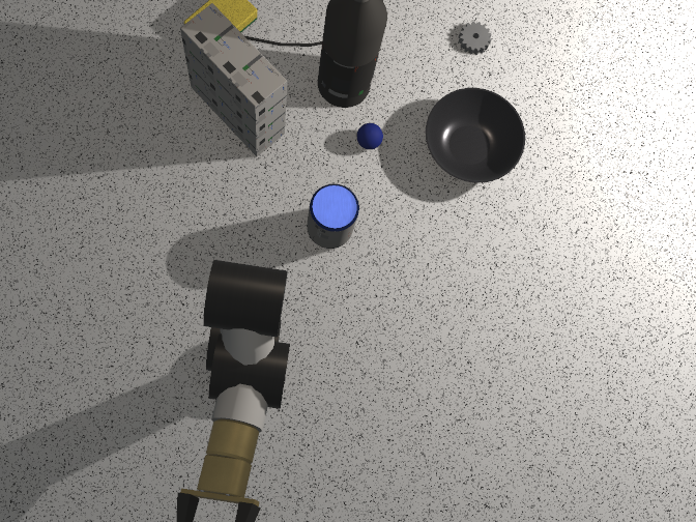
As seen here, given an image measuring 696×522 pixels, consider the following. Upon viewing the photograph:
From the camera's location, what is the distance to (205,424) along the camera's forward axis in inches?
56.75

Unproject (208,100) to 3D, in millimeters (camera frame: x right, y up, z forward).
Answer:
(-223, 256, 1537)

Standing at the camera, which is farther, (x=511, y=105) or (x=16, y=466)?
(x=511, y=105)

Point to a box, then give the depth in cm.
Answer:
(235,79), 135.5 cm

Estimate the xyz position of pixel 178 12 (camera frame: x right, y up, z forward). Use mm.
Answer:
(-282, 412, 1596)

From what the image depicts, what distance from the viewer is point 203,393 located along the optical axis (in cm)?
145.2

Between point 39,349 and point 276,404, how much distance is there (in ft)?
1.53

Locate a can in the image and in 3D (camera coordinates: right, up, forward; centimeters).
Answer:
(332, 215), at (-2.2, 6.7, 142.0)

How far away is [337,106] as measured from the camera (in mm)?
1578

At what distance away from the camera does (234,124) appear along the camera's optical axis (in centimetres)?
151.3

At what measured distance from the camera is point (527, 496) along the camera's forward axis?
145.6 centimetres

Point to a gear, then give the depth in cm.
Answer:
[474, 37], 163.0 cm

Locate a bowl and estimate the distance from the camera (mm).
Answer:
(474, 135), 1584 mm

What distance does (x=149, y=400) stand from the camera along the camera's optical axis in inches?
56.81

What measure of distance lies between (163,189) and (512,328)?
594mm

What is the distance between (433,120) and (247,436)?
0.65m

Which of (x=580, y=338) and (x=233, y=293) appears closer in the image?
(x=233, y=293)

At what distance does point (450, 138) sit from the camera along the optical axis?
1.58 meters

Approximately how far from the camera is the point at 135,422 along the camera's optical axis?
4.704 feet

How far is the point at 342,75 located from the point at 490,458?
62.5cm

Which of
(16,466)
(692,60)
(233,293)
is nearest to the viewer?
(233,293)
